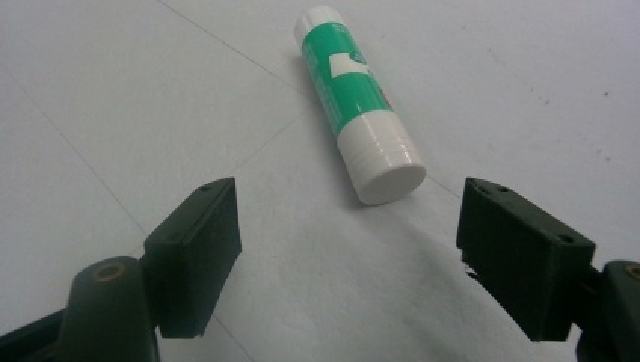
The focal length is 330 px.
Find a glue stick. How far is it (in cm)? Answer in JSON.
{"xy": [385, 166], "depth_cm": 10.8}
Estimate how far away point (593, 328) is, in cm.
6.3
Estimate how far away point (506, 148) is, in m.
0.140
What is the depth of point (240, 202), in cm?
13.1
